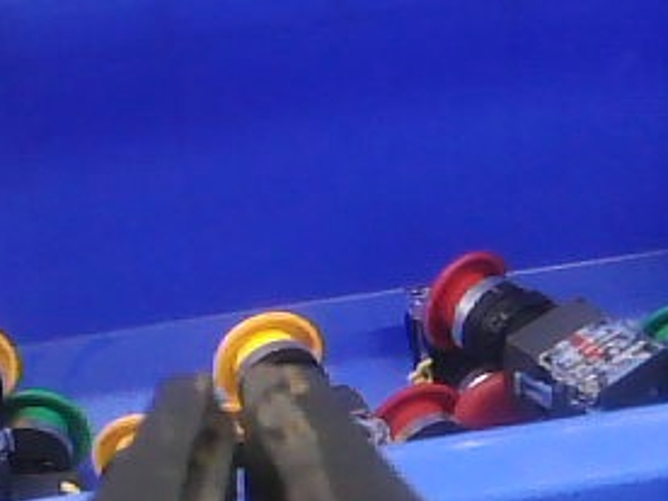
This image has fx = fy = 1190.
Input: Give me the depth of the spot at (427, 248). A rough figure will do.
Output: 20 in
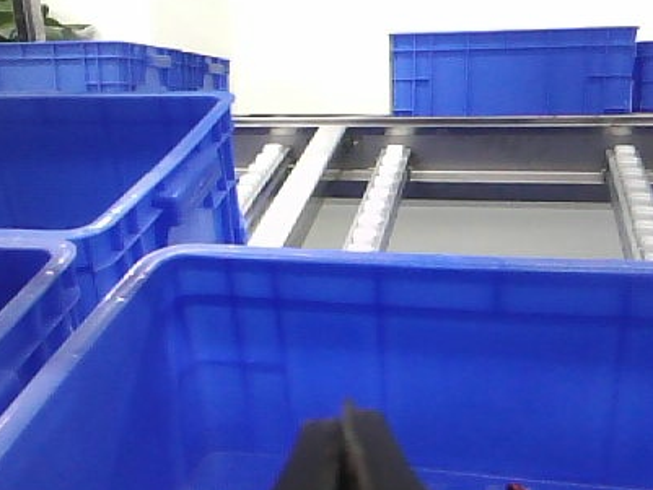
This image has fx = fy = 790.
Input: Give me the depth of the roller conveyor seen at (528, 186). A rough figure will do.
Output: 39 in
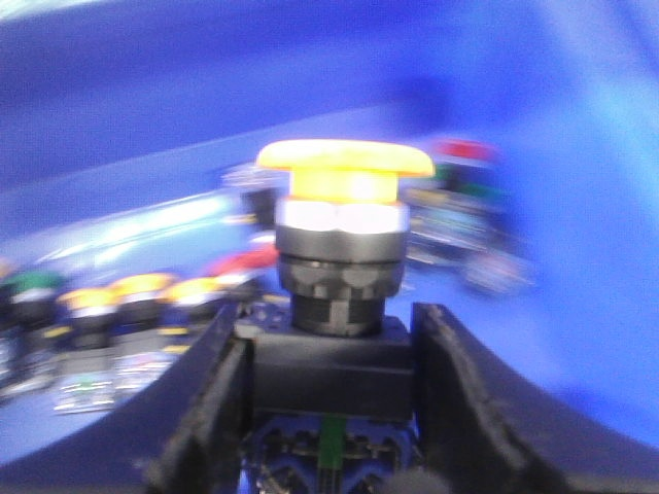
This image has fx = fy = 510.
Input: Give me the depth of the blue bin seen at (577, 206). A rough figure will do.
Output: 11 in
